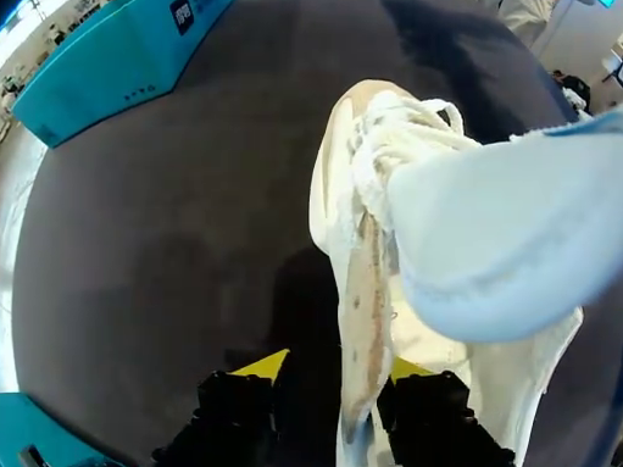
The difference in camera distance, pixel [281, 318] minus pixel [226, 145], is -48mm.
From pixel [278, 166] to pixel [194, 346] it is 150mm.
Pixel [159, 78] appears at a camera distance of 224mm.
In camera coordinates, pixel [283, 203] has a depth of 189mm.
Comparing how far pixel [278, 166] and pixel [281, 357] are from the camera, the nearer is pixel [281, 357].
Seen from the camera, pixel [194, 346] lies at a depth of 158mm.
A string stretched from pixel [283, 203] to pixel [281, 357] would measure 114mm.
